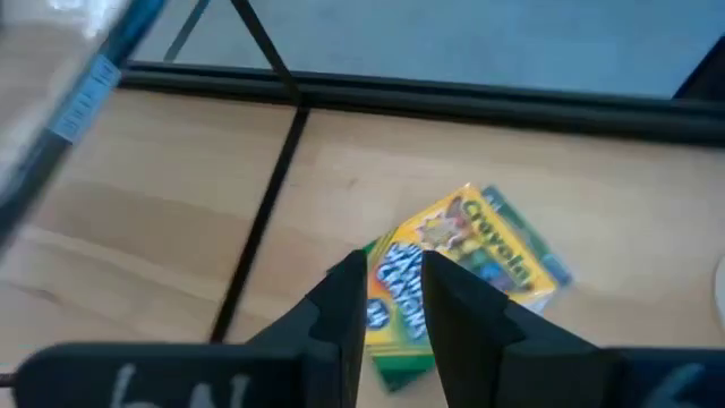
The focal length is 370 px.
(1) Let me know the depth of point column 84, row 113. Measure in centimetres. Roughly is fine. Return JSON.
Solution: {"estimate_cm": 14}
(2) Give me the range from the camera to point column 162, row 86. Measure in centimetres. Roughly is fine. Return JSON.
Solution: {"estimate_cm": 34}
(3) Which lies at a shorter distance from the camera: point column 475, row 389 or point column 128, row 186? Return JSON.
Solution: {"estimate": "point column 475, row 389"}
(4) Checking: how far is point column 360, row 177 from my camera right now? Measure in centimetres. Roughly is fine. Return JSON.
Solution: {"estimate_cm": 26}
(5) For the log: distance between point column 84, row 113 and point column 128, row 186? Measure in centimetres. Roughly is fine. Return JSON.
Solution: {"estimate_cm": 19}
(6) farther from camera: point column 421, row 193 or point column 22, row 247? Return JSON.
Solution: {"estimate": "point column 22, row 247"}
